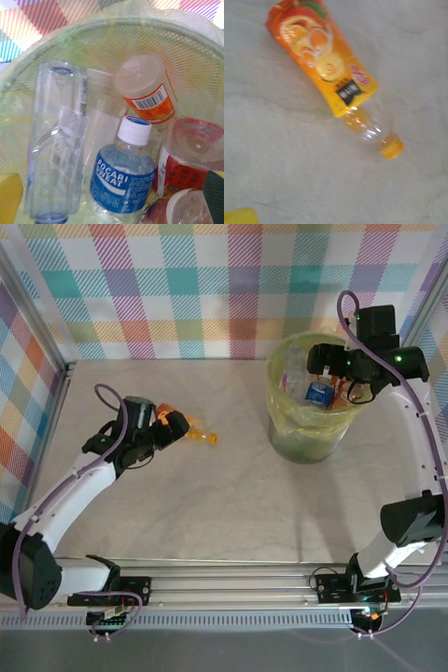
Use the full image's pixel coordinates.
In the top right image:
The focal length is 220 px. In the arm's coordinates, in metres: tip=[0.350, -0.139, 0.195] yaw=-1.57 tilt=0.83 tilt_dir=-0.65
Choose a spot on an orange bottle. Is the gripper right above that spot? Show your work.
Orange bottle: pixel (325, 56)
Going straight down, the gripper lands at: (277, 193)
Offset right in the image ≈ 0.025 m
Offset up in the image ≈ 0.137 m
Image right, in the arm's axes = (cos(yaw), sin(yaw)) = (cos(-1.57), sin(-1.57)) = (0.001, -1.000)
Image up, in the arm's axes = (-sin(yaw), cos(yaw)) = (1.000, 0.001)
Move = offset right × image right + offset up × image up = 0.025 × (0.001, -1.000) + 0.137 × (1.000, 0.001) = (0.137, -0.025) m
New position = tip + move = (0.350, -0.139) + (0.137, -0.025) = (0.487, -0.164) m
Distance to move = √(0.137² + (-0.025)²) = 0.139 m
Lined up (within 0.02 m)? 0.139 ≥ 0.02, so no
